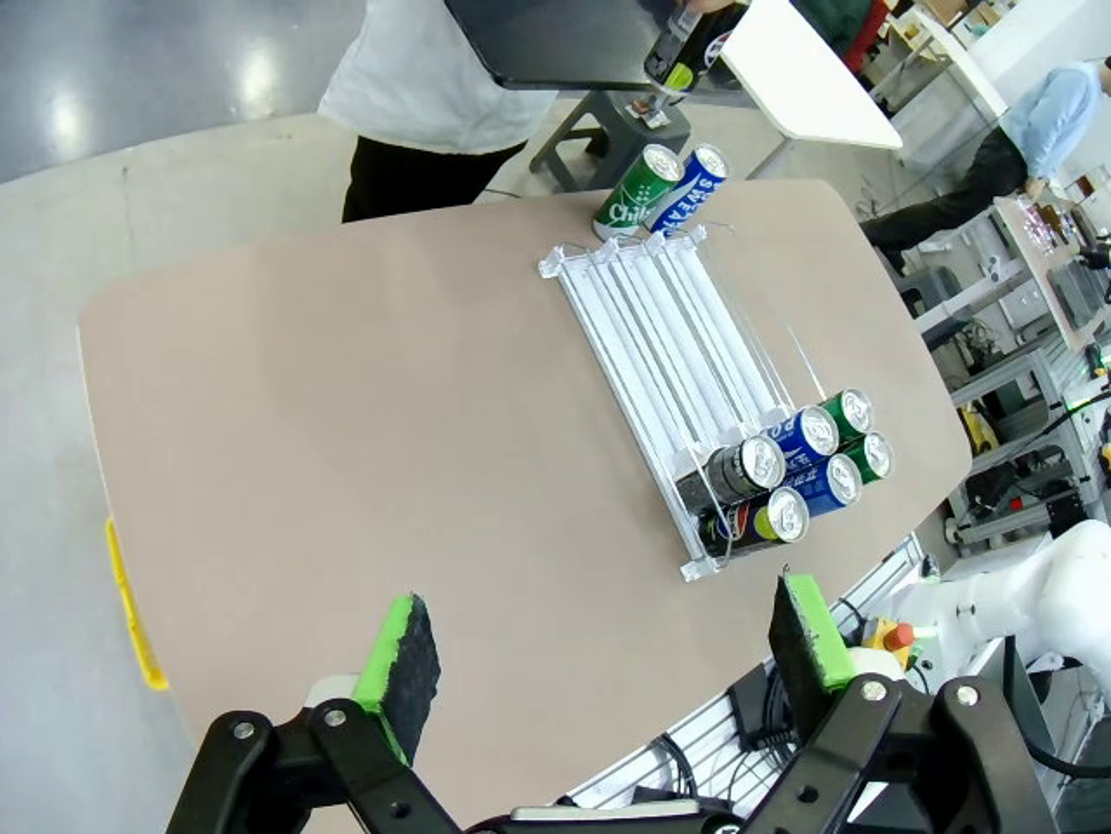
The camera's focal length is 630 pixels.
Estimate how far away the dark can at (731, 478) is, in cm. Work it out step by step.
Physical size ≈ 5.3 cm
Edge pixels: (720, 448), (740, 500)
Apparent size = sqrt((740 - 720)^2 + (500 - 448)^2) = 56 px
Distance = focal length * physical size / apparent size = 630 * 5.3 / 56 = 59.6 cm
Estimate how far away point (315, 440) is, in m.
0.523
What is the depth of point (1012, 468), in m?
2.177
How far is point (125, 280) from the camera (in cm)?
49.1
